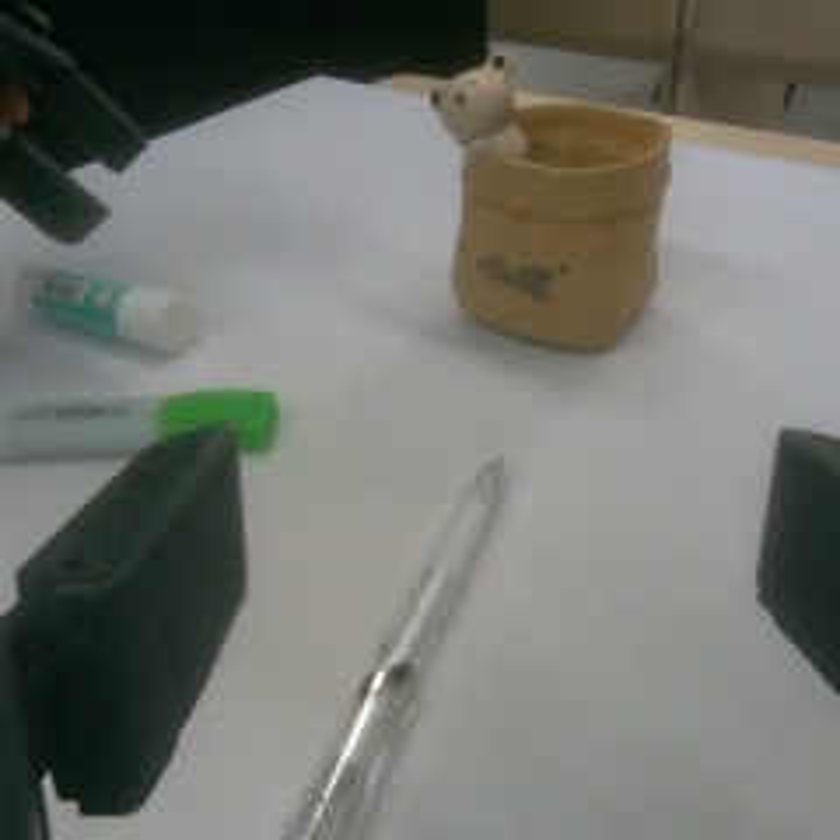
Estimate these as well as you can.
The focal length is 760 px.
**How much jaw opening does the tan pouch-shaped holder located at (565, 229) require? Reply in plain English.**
Around 73mm, I'd say.

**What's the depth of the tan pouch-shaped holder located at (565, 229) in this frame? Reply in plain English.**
The depth is 275mm.

